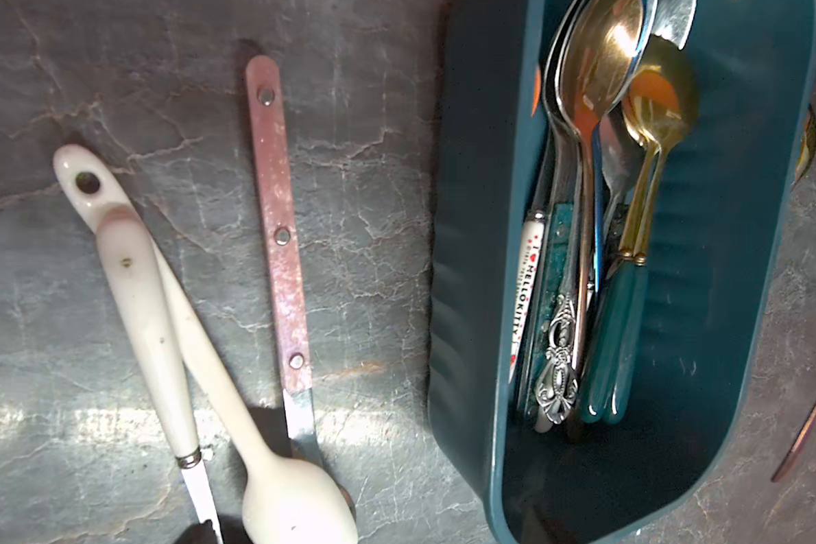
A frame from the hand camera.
From the gripper's fingertips, is the box at pixel (461, 272) farther than 60 mm away in a straight line?
A. No B. Yes
B
State whether the white-handled spoon at pixel (141, 272) lies to the right or left of the box at pixel (461, 272) as seen in the image.
A. right B. left
B
In which horizontal direction in the image must the white ceramic spoon at pixel (297, 513) be moved to line up with the gripper?
A. left B. right
B
With the white ceramic spoon at pixel (297, 513) as the reference, is the box at pixel (461, 272) down or up on screen?
A. up B. down
A
